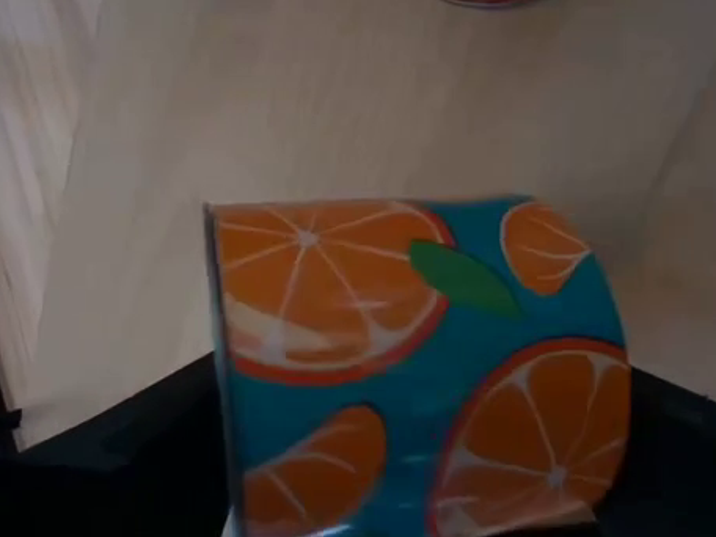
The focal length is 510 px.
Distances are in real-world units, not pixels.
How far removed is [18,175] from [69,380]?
0.359 metres

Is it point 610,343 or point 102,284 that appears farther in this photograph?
point 102,284

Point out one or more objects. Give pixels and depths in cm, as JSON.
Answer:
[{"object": "orange-printed can", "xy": [418, 372], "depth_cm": 6.9}]

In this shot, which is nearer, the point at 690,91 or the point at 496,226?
the point at 496,226

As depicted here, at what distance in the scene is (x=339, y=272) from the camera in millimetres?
73

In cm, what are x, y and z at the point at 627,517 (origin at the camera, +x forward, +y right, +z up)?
(7.8, 4.2, -3.9)

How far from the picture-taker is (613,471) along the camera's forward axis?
0.253 ft

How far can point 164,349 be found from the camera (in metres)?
0.196

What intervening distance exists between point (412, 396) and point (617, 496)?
40 millimetres

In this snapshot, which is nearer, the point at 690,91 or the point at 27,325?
the point at 690,91

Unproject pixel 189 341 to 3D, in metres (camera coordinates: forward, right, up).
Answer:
(0.190, -0.063, -0.027)

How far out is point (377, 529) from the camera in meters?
0.070

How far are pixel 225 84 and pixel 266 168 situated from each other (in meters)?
0.035

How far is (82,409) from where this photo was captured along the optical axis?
21.9 centimetres

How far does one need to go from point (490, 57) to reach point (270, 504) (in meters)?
0.123

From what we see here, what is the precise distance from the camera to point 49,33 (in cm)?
44.9

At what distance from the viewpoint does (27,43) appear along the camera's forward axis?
0.465 m

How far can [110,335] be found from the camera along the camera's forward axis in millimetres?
209
